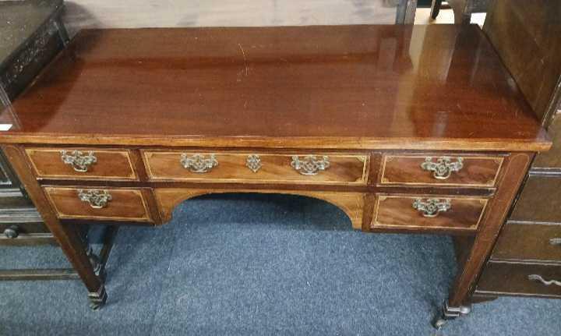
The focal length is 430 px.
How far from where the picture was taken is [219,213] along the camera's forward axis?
1721mm

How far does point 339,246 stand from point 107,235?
0.86 metres

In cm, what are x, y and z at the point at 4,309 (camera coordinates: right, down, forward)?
(-92, 47, 143)

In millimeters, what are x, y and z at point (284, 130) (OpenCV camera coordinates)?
(9, -79, 910)

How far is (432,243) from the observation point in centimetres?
158

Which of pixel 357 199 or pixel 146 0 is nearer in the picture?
pixel 357 199

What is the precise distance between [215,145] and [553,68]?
70 cm

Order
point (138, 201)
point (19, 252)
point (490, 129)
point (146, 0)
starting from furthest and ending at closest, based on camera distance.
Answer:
1. point (19, 252)
2. point (146, 0)
3. point (138, 201)
4. point (490, 129)

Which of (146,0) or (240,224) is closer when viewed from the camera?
(146,0)

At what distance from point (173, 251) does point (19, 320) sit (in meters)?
0.53

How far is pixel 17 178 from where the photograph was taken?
1.24 metres

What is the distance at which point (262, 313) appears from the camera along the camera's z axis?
1394mm

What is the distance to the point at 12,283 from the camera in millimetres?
1511

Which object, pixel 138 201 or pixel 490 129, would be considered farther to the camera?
pixel 138 201

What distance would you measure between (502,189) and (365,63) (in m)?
0.45

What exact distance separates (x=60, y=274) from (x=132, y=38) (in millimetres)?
801

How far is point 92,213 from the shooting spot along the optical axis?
114cm

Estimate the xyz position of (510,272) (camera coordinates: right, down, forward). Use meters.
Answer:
(0.66, 0.30, 1.23)

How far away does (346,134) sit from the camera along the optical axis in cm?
90

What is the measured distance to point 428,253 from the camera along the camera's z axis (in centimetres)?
155

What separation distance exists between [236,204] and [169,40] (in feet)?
2.42

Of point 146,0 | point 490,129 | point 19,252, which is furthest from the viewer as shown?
point 19,252

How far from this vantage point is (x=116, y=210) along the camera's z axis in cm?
112
